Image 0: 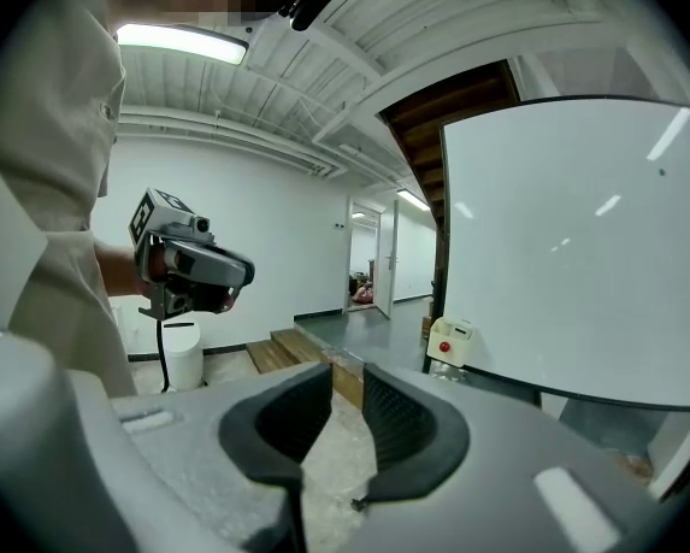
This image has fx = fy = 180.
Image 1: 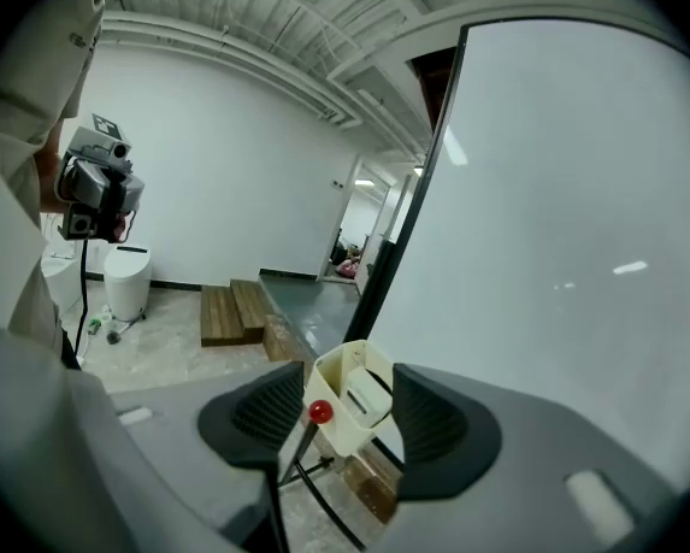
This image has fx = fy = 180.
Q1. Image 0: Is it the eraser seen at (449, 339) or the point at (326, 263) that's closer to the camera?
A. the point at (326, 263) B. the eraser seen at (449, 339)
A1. B

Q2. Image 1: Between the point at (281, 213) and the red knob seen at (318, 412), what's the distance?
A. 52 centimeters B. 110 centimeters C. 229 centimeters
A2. C

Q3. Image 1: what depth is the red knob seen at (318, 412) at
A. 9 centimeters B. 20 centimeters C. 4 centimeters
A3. B

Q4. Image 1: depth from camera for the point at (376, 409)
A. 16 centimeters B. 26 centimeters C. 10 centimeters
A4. A

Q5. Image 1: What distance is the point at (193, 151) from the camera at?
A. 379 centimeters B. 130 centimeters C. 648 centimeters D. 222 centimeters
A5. B

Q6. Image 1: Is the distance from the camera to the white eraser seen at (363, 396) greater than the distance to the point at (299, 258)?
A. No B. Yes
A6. A

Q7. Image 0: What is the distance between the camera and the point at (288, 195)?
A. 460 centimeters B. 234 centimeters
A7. B

